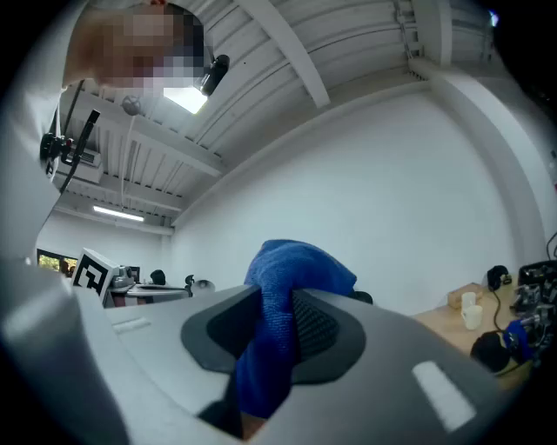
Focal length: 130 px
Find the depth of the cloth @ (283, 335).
8 cm
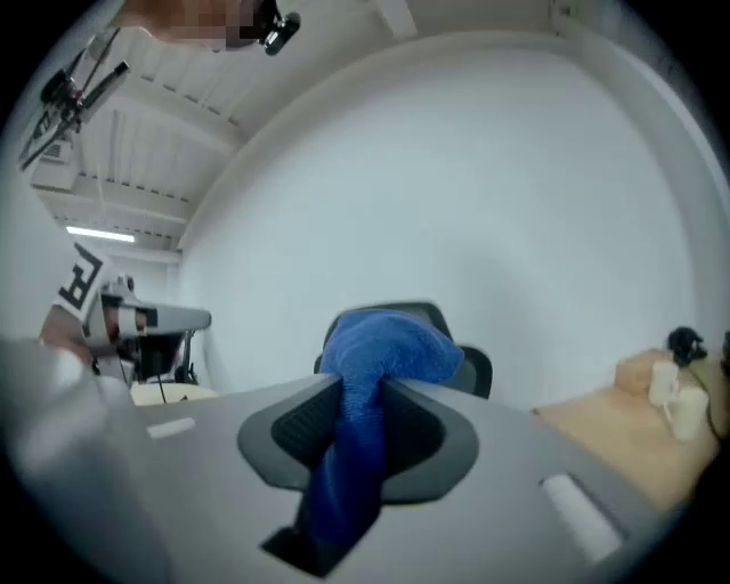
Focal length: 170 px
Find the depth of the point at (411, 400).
7 cm
